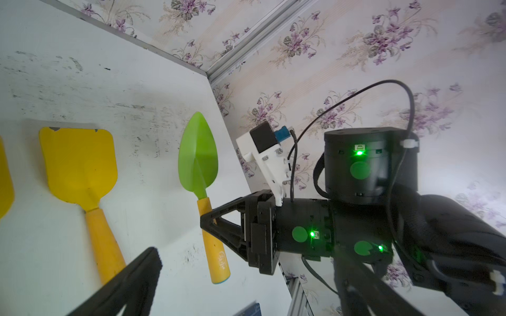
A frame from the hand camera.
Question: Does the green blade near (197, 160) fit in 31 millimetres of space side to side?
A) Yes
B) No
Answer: B

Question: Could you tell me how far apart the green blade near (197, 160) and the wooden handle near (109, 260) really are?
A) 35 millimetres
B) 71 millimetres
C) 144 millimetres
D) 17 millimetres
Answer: C

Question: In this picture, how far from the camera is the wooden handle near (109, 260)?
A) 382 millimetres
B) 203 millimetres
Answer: B

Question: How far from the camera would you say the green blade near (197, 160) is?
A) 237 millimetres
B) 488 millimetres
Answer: A

